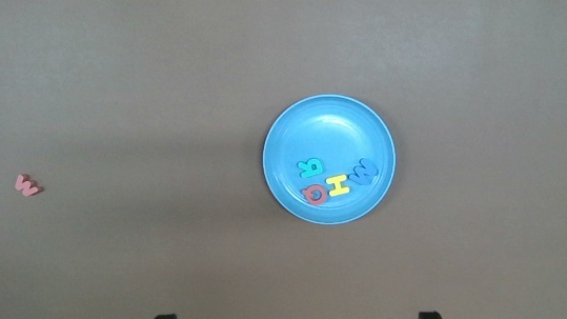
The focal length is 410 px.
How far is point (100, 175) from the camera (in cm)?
64.1
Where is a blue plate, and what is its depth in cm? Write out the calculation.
Position in the image: (329, 121)
Opposite edges: (262, 160), (396, 160)
Apparent size = 396 - 262 = 134 px
True size ≈ 20.0 cm
Distance = focal length * true size / apparent size = 410 * 20.0 / 134 = 61.2 cm
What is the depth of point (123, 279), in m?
0.68
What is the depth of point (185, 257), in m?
0.67
